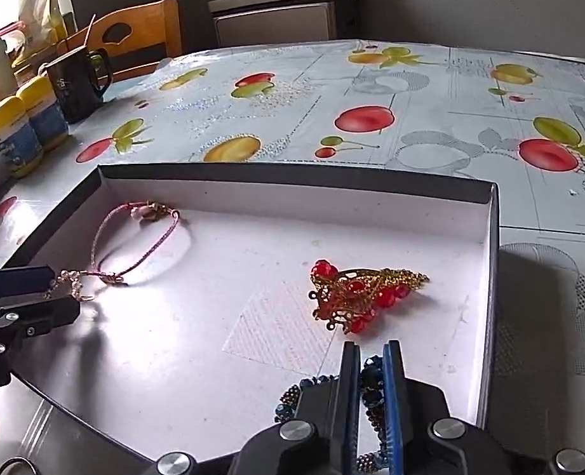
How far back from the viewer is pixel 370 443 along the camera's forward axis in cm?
12.8

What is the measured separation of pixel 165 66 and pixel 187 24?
908 millimetres

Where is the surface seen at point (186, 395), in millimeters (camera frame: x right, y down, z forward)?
(-52, 71, 167)

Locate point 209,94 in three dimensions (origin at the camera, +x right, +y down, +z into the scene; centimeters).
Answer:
(-11.4, -18.6, 48.6)

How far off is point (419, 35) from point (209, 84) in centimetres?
101.1

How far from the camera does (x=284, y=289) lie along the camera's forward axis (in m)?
0.203

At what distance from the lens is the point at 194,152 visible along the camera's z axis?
1.177ft

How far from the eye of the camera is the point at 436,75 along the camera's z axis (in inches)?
16.18

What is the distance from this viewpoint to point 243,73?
20.70 inches

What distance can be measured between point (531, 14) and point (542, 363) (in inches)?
53.32

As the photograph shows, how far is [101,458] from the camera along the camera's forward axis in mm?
151

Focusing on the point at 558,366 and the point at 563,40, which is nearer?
the point at 558,366

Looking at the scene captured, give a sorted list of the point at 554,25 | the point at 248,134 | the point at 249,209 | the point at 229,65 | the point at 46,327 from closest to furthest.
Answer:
the point at 46,327, the point at 249,209, the point at 248,134, the point at 229,65, the point at 554,25

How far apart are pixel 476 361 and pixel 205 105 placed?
421 mm

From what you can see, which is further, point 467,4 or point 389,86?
point 467,4

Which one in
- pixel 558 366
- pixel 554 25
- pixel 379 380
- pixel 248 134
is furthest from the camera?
pixel 554 25

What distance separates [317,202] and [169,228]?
10.6 centimetres

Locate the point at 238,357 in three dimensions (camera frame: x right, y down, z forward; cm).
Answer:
(-2.7, 5.5, 17.7)

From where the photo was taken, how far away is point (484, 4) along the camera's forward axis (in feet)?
3.400

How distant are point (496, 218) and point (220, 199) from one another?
173mm

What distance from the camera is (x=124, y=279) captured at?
238mm

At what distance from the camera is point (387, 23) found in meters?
1.224

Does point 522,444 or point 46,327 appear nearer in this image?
point 522,444
